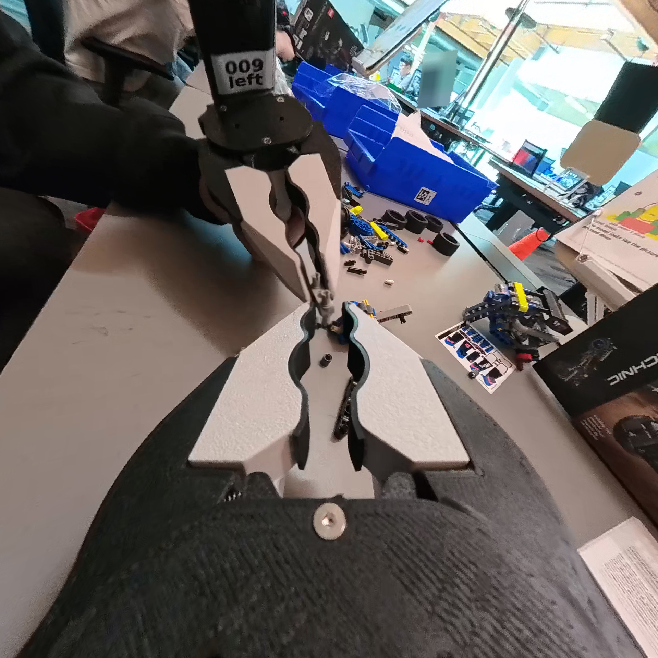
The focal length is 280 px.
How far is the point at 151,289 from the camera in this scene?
20.2 centimetres

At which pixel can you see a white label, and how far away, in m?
(244,74), 0.178 m

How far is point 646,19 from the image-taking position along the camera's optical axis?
399.7cm

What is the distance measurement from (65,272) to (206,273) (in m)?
0.09

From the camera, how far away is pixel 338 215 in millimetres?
174

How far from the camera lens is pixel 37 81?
214 mm

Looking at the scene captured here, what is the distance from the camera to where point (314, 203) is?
0.17m

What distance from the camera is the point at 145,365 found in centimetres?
16.5

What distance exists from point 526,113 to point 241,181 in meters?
6.49

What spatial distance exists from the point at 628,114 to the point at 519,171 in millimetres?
2814

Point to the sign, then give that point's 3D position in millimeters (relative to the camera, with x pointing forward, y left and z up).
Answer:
[626, 228], at (368, -397, 134)

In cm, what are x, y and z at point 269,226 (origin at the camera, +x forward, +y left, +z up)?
(16.4, 3.6, 6.1)

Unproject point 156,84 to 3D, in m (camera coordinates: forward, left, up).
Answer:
(1.156, 0.721, 1.025)

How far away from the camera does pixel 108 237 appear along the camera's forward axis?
21.9cm

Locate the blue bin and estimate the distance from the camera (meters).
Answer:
(409, 171), 0.535 meters

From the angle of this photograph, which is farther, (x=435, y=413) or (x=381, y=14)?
(x=381, y=14)

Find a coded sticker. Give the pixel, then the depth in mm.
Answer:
[425,195], 586 mm

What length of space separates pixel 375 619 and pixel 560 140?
6340mm

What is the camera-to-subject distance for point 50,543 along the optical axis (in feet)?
0.35

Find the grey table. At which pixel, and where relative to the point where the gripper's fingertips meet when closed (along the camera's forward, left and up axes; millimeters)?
(445, 302), offset (217, -156, 21)

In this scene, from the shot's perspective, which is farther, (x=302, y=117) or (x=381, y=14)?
(x=381, y=14)

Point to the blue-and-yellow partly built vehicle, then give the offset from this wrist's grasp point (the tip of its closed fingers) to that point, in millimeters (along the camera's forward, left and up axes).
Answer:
[512, 313], offset (172, -216, 4)

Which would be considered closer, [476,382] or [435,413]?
[435,413]
